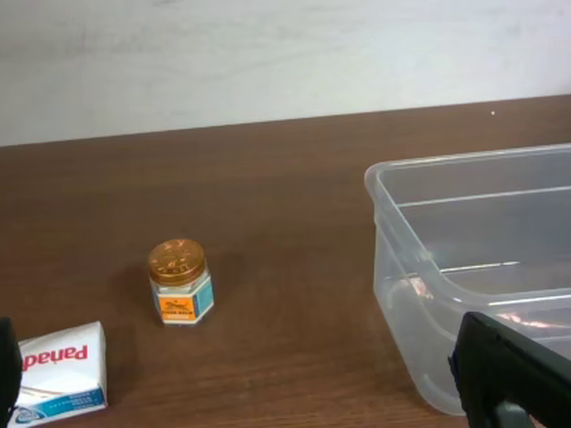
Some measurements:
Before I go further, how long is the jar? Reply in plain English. Roughly 2.3 inches.
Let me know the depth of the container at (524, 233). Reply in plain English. 12.8 inches from the camera.
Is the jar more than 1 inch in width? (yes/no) Yes
